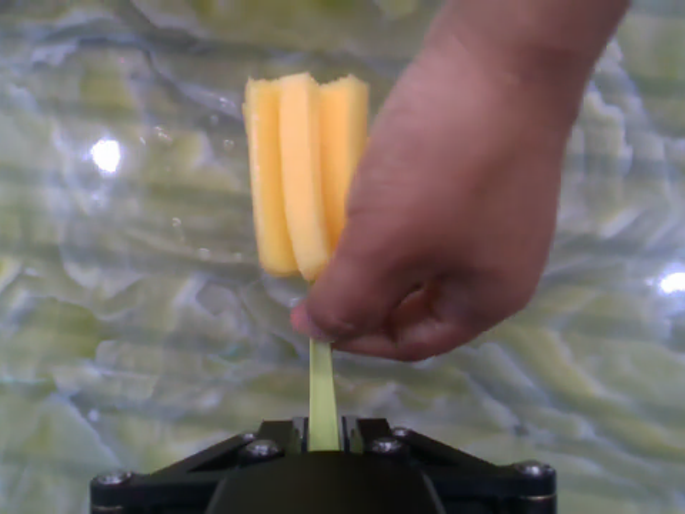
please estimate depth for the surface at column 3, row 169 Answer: 362mm
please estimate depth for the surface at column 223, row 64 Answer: 344mm
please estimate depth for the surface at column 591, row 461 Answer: 326mm
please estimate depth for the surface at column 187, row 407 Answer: 352mm
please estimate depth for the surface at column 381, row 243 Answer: 167mm
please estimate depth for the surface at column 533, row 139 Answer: 164mm
